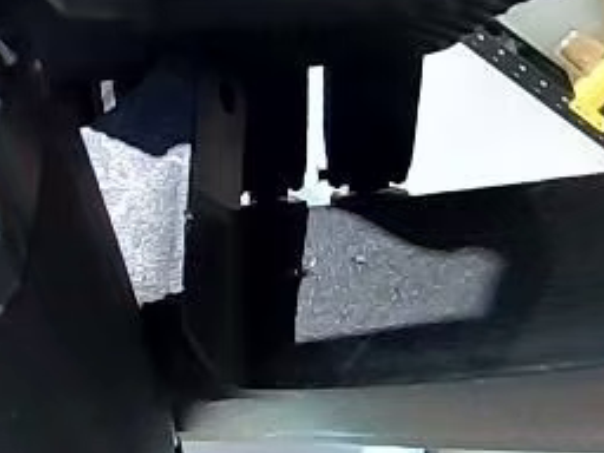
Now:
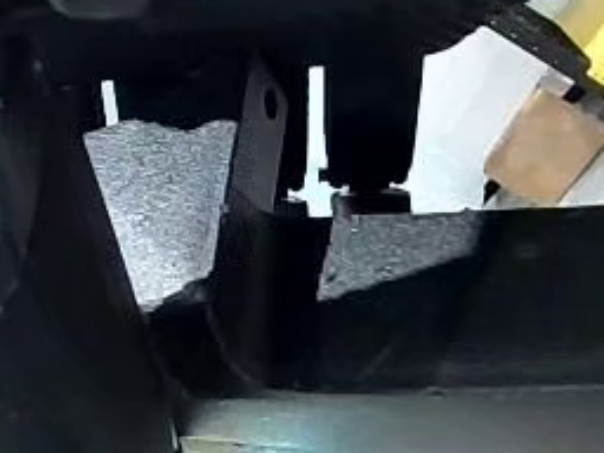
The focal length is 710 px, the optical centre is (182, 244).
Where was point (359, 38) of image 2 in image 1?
on the gripper
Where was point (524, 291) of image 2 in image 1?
moved
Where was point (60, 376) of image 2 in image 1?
on the gripper
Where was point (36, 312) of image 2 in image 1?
on the gripper
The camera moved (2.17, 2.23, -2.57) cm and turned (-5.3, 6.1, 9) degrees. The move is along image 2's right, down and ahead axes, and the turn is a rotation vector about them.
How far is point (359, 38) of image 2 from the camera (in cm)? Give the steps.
Match in image 1: it moves with the camera, so can't triangulate
Estimated depth ≈ 12.2 cm
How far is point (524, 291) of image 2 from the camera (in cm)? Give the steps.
Match in image 1: it moved, so can't triangulate
Estimated depth ≈ 10.0 cm
